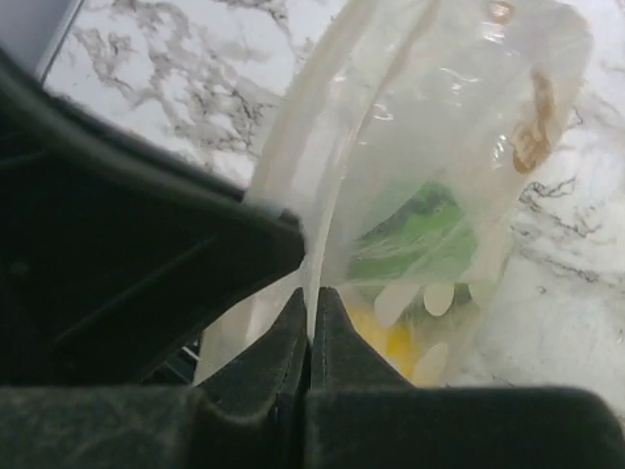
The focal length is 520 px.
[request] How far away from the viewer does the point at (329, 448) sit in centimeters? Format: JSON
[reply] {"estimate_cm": 3.2}
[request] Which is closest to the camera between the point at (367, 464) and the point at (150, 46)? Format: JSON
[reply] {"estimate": "point at (367, 464)"}
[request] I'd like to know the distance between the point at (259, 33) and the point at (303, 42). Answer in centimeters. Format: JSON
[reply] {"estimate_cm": 3.7}
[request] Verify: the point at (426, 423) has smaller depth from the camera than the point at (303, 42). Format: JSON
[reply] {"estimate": true}
